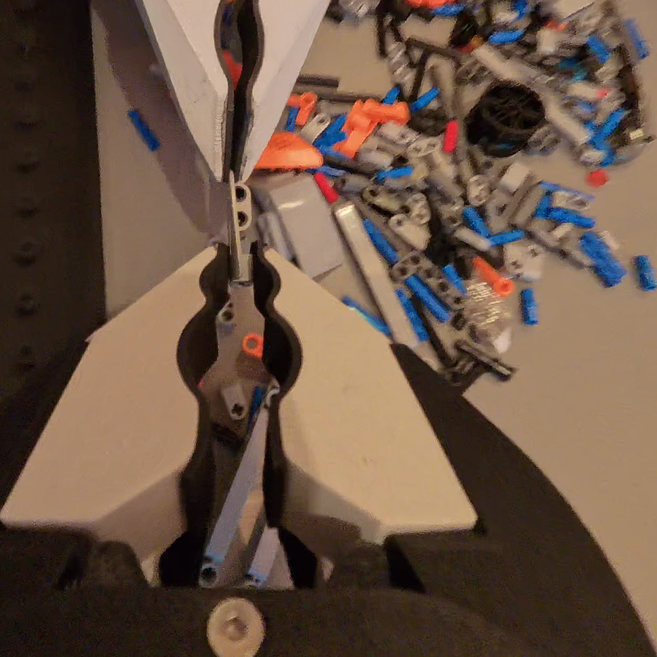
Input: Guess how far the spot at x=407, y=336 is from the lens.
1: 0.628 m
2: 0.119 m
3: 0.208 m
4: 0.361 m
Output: 3: 0.208 m
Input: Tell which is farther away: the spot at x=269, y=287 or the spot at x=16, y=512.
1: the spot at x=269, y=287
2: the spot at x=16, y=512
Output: 1: the spot at x=269, y=287
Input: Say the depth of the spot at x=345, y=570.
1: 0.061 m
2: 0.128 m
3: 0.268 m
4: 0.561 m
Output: 1: 0.061 m
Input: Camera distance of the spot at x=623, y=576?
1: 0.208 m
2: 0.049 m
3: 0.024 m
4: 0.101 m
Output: 1: 0.208 m
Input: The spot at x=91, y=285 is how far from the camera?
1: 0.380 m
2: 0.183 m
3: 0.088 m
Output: 2: 0.183 m
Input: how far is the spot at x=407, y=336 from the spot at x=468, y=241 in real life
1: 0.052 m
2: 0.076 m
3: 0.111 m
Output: 1: 0.052 m
